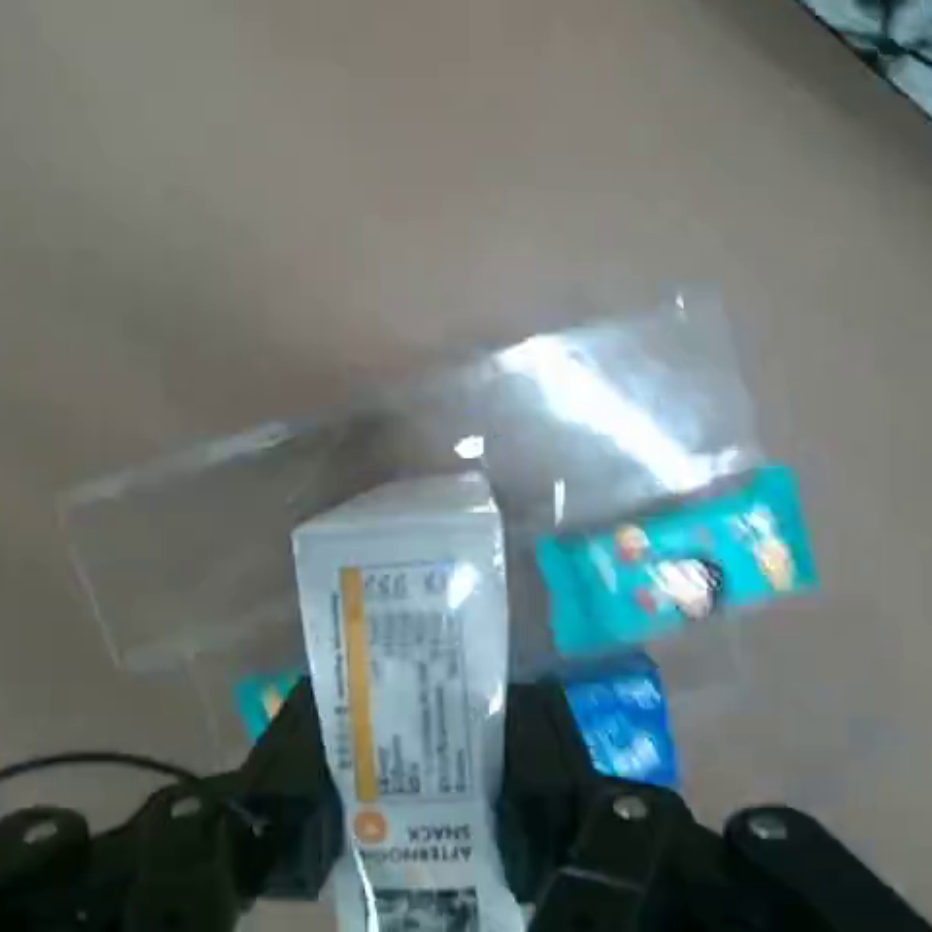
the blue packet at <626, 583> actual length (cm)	12.0
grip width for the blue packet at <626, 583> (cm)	5.2
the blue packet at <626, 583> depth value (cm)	34.1
